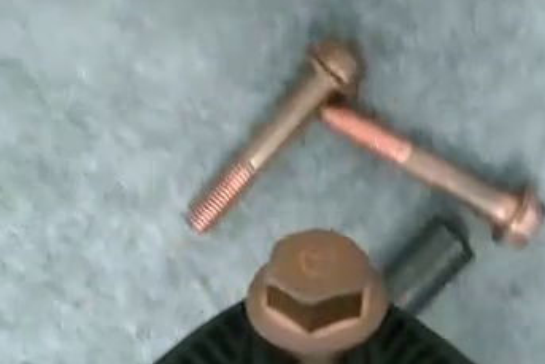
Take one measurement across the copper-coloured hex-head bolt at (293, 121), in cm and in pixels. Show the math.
Physical span ≈ 5.8 cm
Edges: (228, 209), (349, 47)
Span in pixels = √((349 - 228)² + (209 - 47)²) = 202 px
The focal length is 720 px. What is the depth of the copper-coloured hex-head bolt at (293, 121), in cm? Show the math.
Depth = focal length · physical span / span in pixels = 720 · 5.8 / 202 = 20.7 cm
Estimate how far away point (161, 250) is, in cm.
22.3
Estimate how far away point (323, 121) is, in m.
0.211
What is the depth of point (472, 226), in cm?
22.6
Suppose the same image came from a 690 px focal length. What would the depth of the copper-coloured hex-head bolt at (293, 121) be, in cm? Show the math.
Depth = focal length · physical span / span in pixels = 690 · 5.8 / 202 = 19.8 cm
